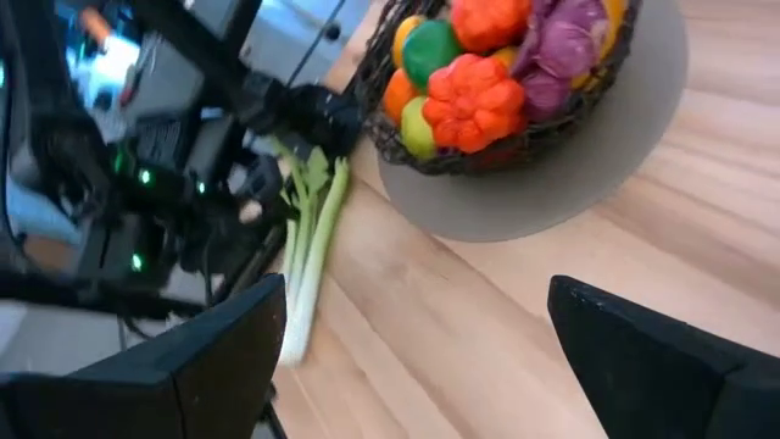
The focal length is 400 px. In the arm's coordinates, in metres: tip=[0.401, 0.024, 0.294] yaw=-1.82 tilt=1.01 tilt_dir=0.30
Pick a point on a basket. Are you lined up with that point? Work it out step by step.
Basket: pixel (518, 150)
Spot straight below the gripper: (633, 371)
Gap right in the image ≈ -0.036 m
Gap up in the image ≈ 0.186 m
Image right, in the arm's axes = (cos(yaw), sin(yaw)) = (cos(-1.82), sin(-1.82)) = (-0.247, -0.969)
Image up, in the arm's axes = (-sin(yaw), cos(yaw)) = (0.969, -0.247)
Move = gap right × image right + gap up × image up = -0.036 × (-0.247, -0.969) + 0.186 × (0.969, -0.247) = (0.189, -0.011) m
Target = tip + move = (0.401, 0.024) + (0.189, -0.011) = (0.590, 0.013) m
Distance to move = √(0.189² + (-0.011)²) = 0.189 m
Lined up (within 0.02 m)? 0.189 ≥ 0.02, so no
